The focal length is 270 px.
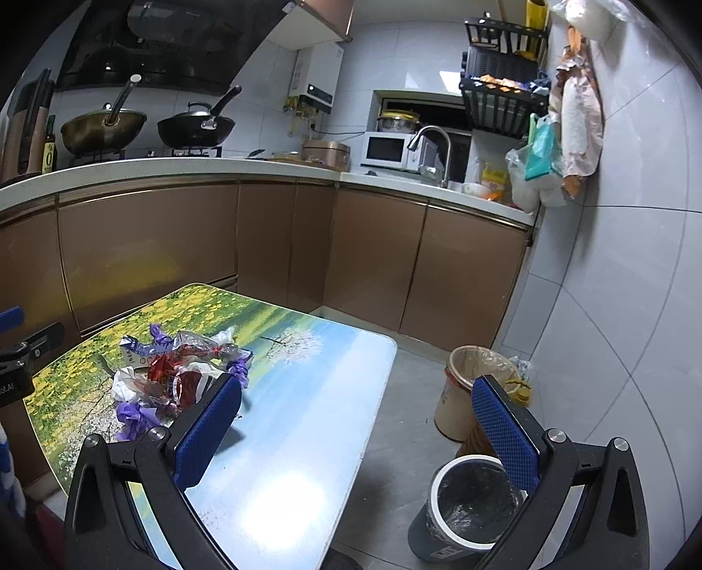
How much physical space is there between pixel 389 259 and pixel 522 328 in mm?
669

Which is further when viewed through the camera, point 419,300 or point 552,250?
point 419,300

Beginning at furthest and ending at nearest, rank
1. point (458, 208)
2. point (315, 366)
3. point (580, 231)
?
1. point (458, 208)
2. point (580, 231)
3. point (315, 366)

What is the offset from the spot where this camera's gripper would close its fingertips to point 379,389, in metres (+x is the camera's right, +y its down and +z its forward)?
(0.037, 0.113, 0.296)

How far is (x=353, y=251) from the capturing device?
1321 millimetres

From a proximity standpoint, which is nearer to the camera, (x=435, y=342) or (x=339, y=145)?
(x=435, y=342)

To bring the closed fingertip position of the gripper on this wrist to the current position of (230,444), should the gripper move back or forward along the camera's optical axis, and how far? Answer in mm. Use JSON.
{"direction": "forward", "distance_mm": 149}

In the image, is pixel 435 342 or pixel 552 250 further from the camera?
pixel 435 342

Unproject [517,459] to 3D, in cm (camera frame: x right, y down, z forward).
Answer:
(5.4, 5.4, 6.7)

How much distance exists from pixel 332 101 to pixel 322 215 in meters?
1.04

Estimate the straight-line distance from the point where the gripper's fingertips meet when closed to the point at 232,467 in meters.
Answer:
0.25

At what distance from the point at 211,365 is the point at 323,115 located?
1.98 metres

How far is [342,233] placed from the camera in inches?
51.92

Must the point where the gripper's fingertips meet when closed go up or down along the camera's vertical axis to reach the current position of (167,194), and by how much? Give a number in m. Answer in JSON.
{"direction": "up", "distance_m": 0.301}

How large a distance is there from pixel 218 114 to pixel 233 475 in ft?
3.19

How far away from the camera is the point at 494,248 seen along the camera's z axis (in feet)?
3.31

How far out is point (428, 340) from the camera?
1279 millimetres

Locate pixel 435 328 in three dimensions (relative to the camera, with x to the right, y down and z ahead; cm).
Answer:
(37.6, 14.5, 124.5)

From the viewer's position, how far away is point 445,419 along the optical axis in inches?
33.69

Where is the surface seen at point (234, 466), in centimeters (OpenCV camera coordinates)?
(-14.4, 20.0, 25.1)

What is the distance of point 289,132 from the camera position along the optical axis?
150.6 centimetres

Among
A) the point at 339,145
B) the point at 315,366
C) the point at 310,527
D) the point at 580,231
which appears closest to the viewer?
the point at 310,527

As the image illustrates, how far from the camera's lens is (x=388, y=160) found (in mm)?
1596

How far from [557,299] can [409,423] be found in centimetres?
71.4

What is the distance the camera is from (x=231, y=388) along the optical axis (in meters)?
0.10

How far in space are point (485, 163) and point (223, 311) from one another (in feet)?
5.07

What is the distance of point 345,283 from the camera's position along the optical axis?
4.589 feet
